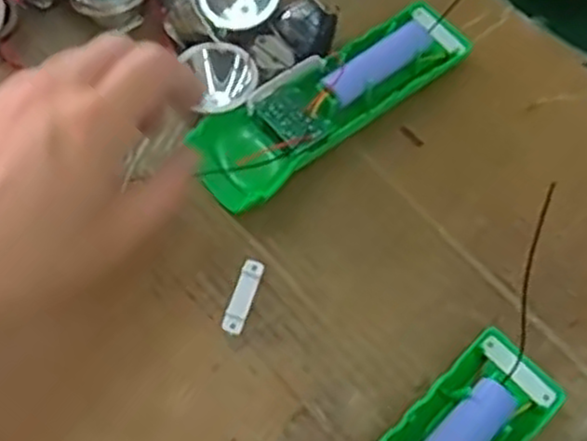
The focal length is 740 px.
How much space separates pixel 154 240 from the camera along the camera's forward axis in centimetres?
35.4

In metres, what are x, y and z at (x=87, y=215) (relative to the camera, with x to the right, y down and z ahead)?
(-0.074, -0.002, 0.260)

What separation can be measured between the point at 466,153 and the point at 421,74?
0.154 ft

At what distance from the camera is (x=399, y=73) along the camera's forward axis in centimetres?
38.4

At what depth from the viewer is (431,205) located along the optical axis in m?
0.381

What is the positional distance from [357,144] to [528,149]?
0.288ft

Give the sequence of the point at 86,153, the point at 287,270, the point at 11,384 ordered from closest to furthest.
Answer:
the point at 86,153
the point at 11,384
the point at 287,270

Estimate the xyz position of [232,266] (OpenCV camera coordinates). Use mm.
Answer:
(-30, 22, 358)

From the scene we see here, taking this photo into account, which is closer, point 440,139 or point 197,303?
point 197,303

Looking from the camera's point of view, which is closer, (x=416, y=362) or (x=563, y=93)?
(x=416, y=362)

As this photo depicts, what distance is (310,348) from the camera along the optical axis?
1.139 feet

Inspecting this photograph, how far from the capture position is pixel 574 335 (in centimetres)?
35.5

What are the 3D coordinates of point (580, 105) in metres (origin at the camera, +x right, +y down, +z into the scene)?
(0.150, -0.061, 0.400)

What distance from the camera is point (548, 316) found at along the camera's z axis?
358 millimetres

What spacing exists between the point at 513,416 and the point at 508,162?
13.0 cm

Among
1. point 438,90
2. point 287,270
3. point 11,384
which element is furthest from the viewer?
point 438,90

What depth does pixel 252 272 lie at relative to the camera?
358mm

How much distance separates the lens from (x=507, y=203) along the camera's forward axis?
0.382 metres

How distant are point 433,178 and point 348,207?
0.048 metres

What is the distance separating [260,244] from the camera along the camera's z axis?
0.363m

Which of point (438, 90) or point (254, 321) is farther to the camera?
point (438, 90)

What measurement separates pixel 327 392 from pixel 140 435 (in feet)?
0.280

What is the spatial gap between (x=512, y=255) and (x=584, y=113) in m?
0.091
